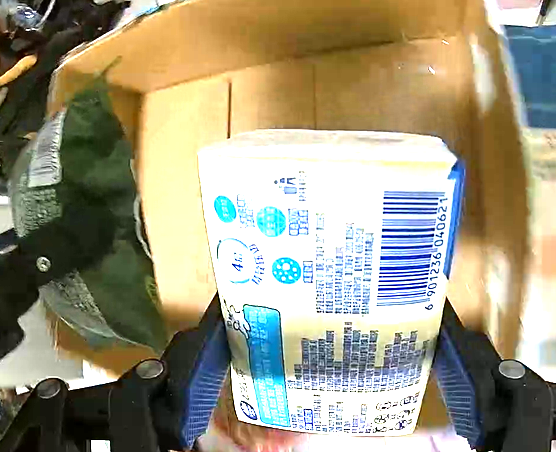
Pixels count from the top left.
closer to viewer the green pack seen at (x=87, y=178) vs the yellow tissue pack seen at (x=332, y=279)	the yellow tissue pack
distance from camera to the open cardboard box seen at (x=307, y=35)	9.9 inches
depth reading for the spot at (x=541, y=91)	8.3 inches
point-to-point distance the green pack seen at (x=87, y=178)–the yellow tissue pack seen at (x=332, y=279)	4.7 inches
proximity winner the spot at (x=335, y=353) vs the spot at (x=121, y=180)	the spot at (x=335, y=353)
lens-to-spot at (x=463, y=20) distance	7.9 inches
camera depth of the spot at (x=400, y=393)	3.8 inches
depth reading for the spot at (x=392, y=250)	3.1 inches
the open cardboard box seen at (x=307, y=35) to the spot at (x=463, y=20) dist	4.6 inches
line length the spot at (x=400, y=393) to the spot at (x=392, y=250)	2.0 inches
